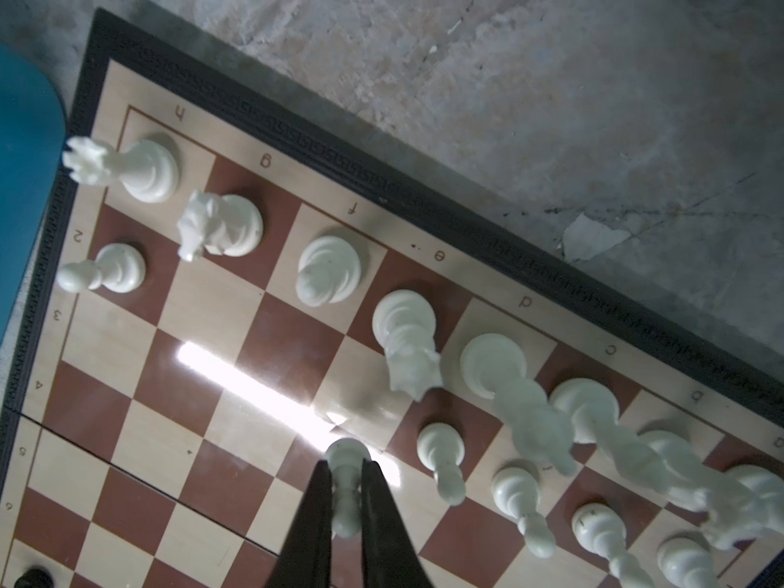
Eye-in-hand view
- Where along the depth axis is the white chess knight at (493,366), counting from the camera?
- Roughly 10.1 centimeters
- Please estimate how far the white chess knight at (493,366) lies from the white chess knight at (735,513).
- Roughly 6.5 centimeters
